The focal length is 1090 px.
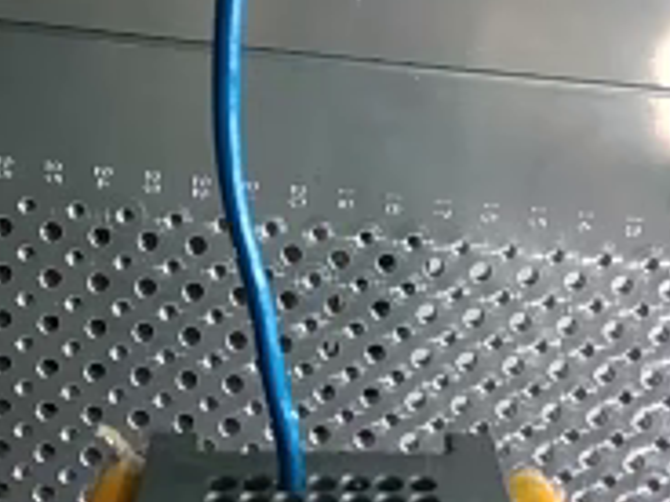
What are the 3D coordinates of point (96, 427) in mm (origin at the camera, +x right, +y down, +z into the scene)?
(-104, 77, 473)

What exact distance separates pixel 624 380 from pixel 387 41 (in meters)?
0.177

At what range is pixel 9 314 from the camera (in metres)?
0.465

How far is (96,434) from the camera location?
0.474 metres

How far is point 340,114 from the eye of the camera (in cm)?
44.5

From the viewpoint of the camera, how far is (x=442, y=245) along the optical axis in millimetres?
459

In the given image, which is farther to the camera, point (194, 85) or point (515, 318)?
point (515, 318)

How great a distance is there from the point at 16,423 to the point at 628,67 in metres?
0.296

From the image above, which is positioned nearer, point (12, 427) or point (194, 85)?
point (194, 85)

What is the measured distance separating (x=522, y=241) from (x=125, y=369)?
17.7cm

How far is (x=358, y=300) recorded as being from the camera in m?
0.463

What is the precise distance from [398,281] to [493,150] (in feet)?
0.217

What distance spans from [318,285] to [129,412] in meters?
0.101

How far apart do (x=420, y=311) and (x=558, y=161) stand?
0.274ft

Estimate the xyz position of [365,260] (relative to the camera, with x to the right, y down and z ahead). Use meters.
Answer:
(0.013, 0.004, 0.459)

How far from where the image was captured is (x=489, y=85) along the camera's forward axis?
1.457 feet

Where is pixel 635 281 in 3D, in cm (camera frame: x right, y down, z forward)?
(12.6, 1.3, 46.5)

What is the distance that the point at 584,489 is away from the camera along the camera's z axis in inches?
19.18

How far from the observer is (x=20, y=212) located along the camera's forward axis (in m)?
0.450

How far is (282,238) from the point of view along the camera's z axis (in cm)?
45.6
